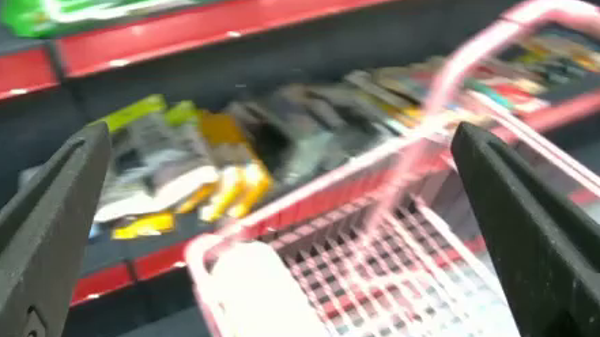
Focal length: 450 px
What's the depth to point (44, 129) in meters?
It's roughly 0.796 m from the lens.
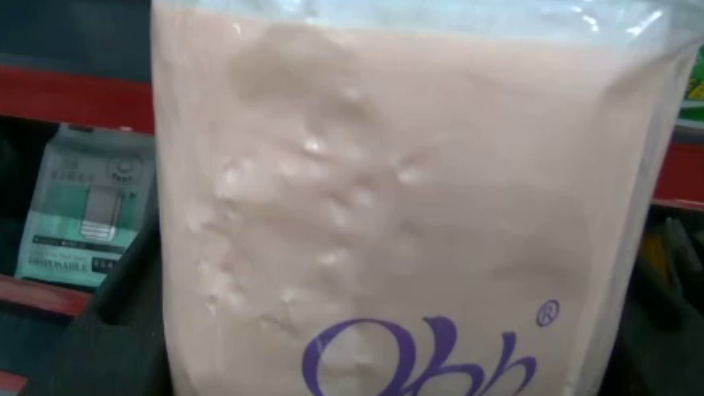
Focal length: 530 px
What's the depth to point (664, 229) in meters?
It's roughly 0.738 m from the lens.
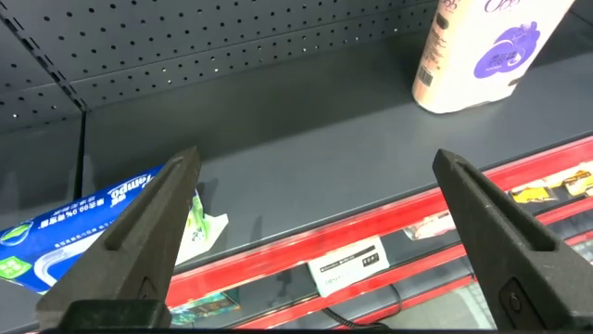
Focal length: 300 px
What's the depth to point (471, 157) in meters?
It's roughly 0.395 m from the lens.
